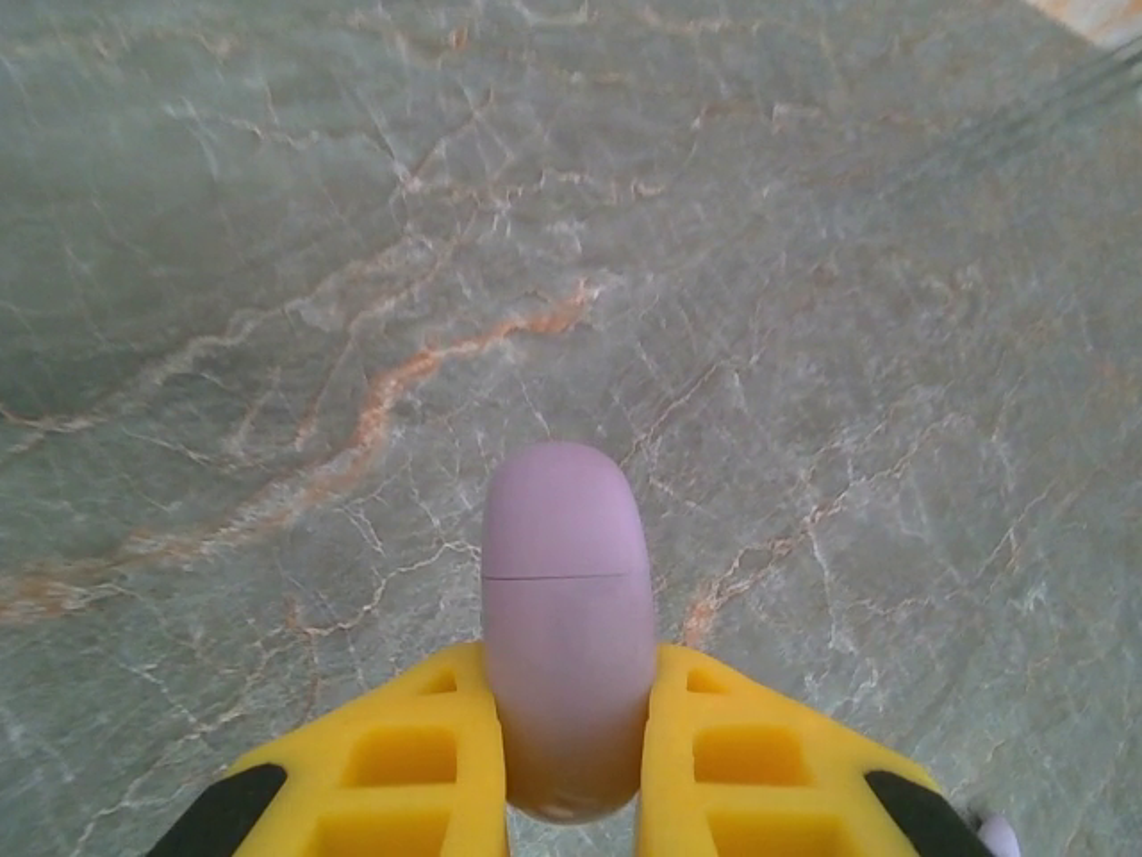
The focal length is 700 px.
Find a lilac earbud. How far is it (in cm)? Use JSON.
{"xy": [564, 566], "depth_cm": 7.5}
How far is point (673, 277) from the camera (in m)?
0.235
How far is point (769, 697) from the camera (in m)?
0.075
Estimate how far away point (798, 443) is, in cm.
25.2
